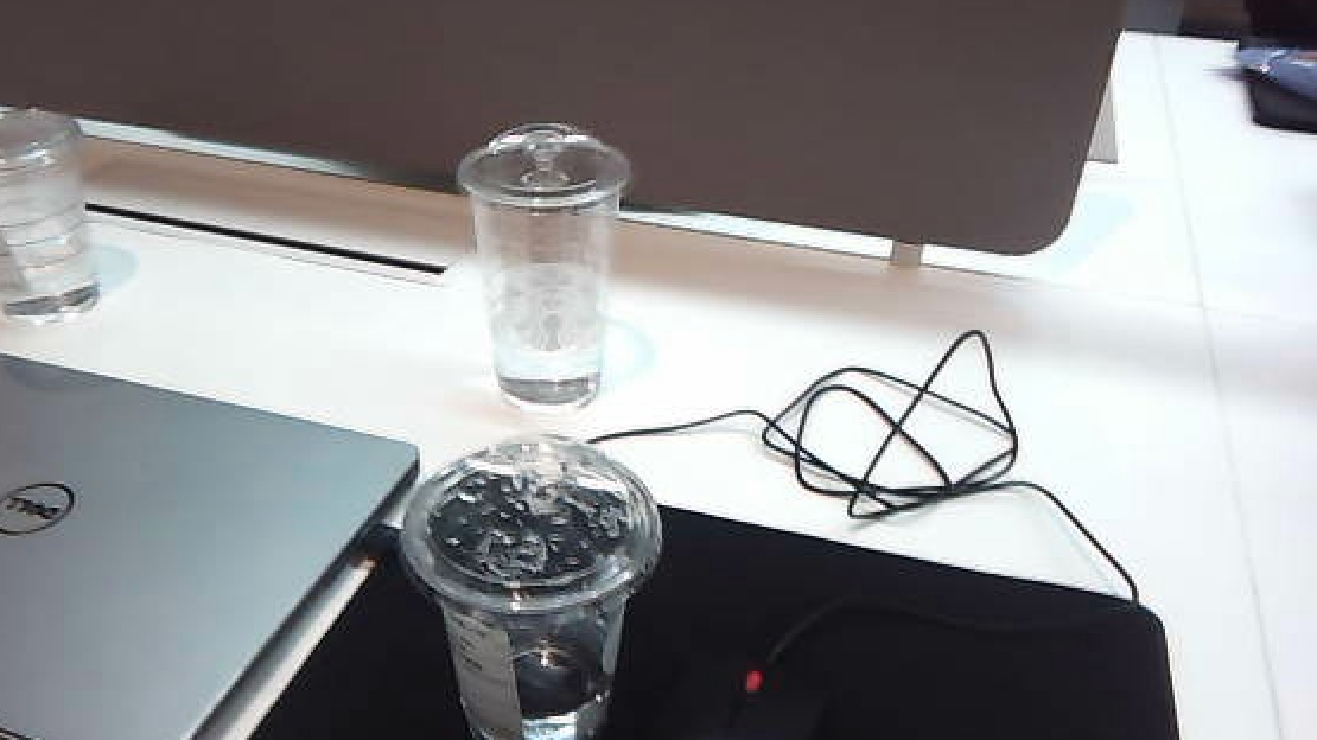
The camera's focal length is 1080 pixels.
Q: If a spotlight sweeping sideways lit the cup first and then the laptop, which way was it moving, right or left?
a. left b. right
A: a
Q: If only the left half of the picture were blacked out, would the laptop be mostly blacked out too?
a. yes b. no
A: a
